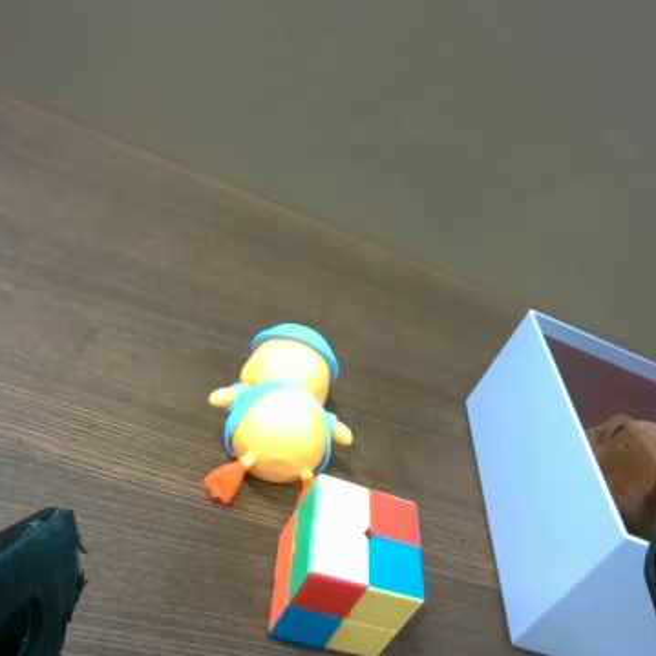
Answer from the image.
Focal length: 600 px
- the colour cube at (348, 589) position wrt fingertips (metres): left 0.007 / down 0.117 / forward 0.089
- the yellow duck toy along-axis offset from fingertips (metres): 0.168
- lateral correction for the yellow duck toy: left
